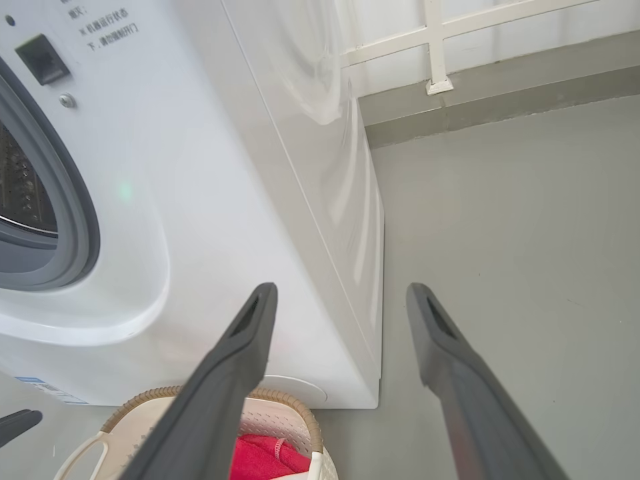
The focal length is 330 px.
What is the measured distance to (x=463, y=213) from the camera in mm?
722

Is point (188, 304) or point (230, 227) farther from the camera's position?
point (188, 304)

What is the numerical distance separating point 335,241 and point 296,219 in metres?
0.098

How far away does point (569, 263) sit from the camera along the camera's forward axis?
0.538 m

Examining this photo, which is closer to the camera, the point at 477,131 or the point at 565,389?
the point at 565,389

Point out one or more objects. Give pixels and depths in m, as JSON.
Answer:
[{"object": "cream basket", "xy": [285, 398], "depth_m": 0.352}, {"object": "grey gasket", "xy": [65, 201], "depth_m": 0.265}, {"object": "raised grey kerb", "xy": [539, 87], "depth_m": 0.891}, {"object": "white washing machine", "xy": [205, 201], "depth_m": 0.222}, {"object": "small blue label", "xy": [49, 390], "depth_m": 0.582}]

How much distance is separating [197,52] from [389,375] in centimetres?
47.2

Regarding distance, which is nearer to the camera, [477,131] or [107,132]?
[107,132]

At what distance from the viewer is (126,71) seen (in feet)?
0.567

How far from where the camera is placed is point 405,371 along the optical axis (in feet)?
1.601

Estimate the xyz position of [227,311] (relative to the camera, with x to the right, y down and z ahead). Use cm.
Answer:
(-8.8, 6.7, 30.8)

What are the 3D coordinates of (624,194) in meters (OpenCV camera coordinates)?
(0.595, -0.091, 0.611)

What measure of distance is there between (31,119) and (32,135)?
0.48 inches

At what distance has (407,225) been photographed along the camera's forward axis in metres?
0.751

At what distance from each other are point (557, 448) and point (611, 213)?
1.514 ft

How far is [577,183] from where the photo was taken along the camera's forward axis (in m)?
0.675

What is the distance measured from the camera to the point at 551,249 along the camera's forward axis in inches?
22.56

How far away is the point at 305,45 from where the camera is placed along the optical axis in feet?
1.130
